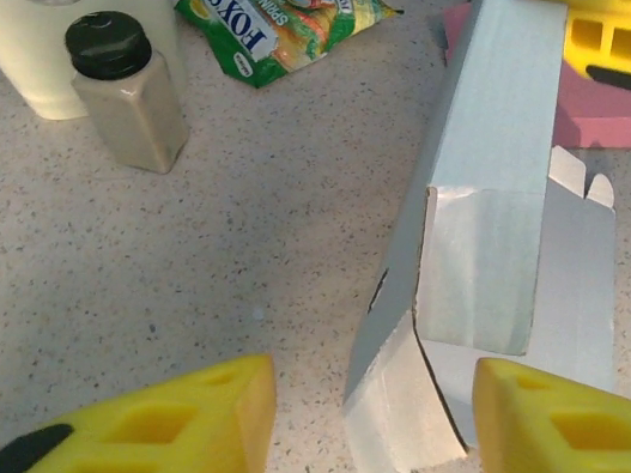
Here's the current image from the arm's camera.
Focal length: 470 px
Prompt: In which lateral direction, left or right, does the pink box located at (598, 115) sit relative to the gripper?
Response: right

Prompt: How far must you still advance to be level with the pink box located at (598, 115)?
Response: about 32.8 centimetres

